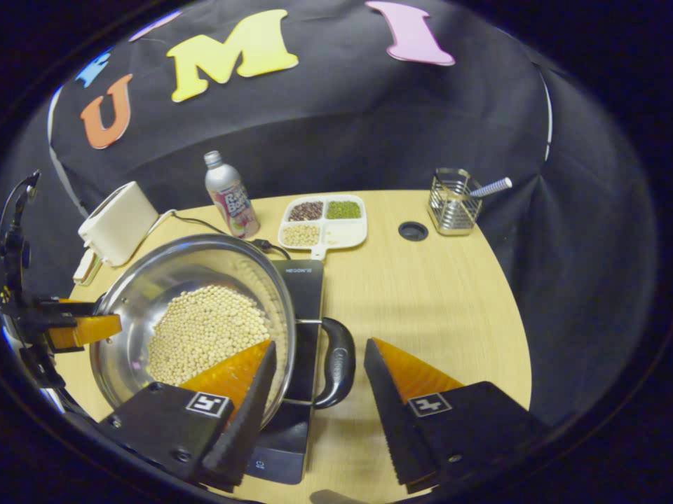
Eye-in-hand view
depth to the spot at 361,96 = 39.1 cm
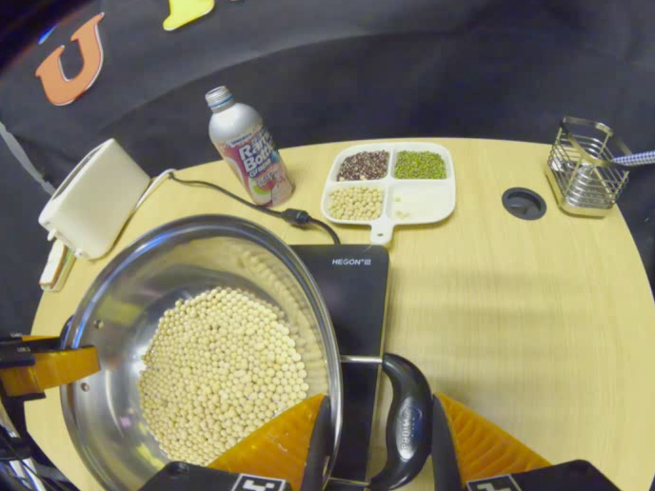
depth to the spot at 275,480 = 6.2 cm
